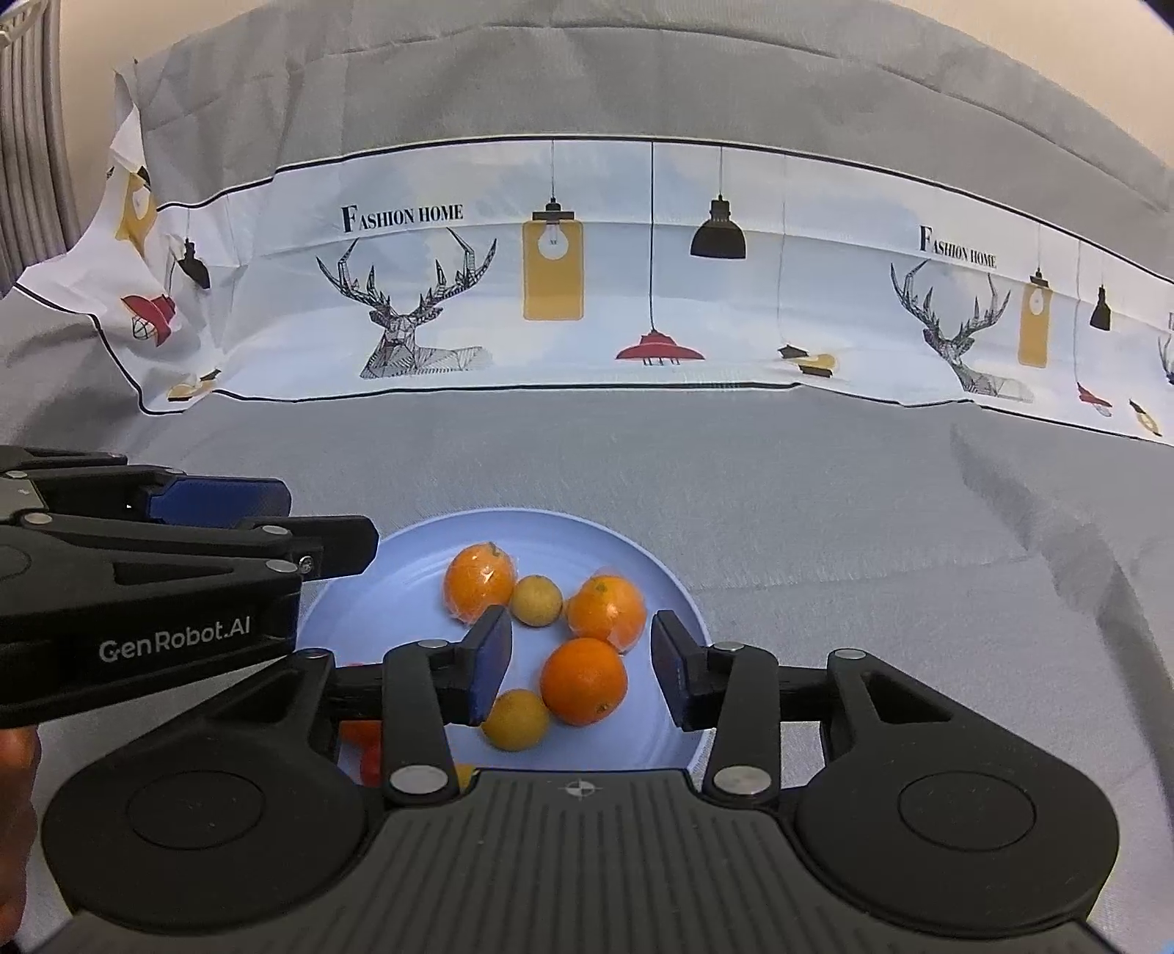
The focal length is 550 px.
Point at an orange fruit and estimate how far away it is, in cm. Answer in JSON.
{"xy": [585, 677], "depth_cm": 21.9}
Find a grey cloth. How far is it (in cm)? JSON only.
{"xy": [1000, 558], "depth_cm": 30.2}
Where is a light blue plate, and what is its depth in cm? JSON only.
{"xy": [376, 610], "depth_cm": 27.2}
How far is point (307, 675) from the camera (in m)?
0.08
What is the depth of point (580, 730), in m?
0.23
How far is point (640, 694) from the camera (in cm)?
24.2
